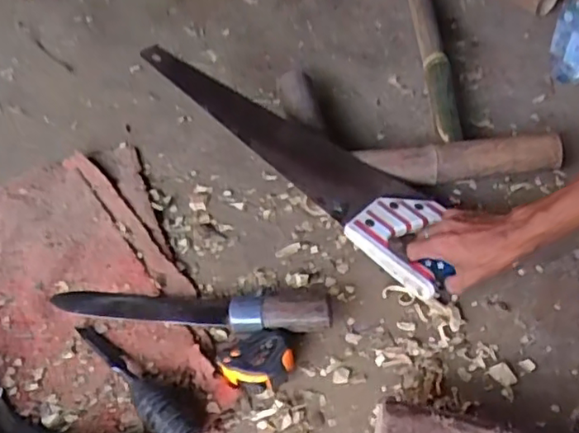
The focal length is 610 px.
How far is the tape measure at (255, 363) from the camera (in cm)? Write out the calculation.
Edges: (215, 359), (295, 359)
Physical size ≈ 8.4 cm
Size in the image = 295 - 215 = 80 px
Depth = focal length * physical size / size in the image = 610 * 8.4 / 80 = 64.0 cm
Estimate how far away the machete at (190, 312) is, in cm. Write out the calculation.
Edges: (56, 307), (330, 307)
Physical size ≈ 30.7 cm
Size in the image = 330 - 56 = 274 px
Depth = focal length * physical size / size in the image = 610 * 30.7 / 274 = 68.3 cm
